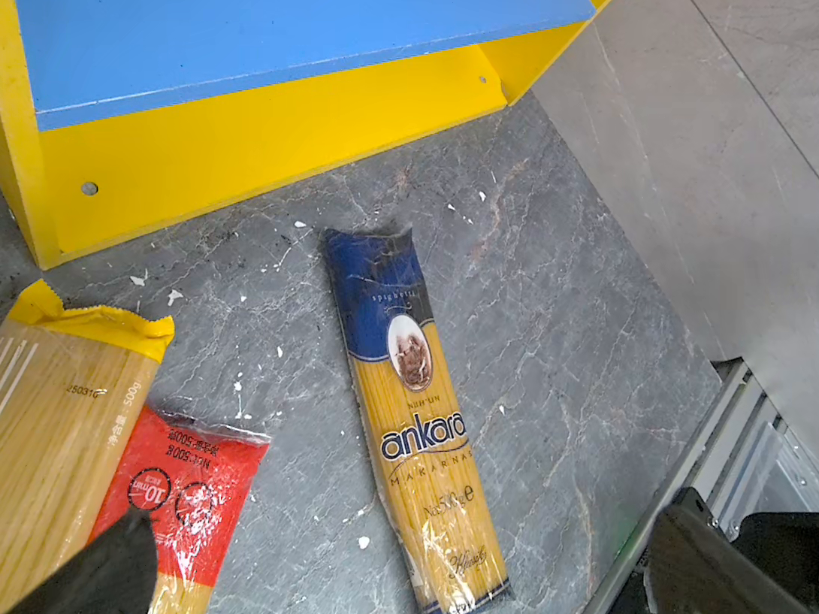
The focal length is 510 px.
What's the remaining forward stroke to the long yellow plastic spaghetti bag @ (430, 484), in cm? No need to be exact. 18
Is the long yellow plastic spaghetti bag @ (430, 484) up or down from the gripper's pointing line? down
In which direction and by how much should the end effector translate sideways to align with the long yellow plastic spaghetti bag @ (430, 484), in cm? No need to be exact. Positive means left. -2
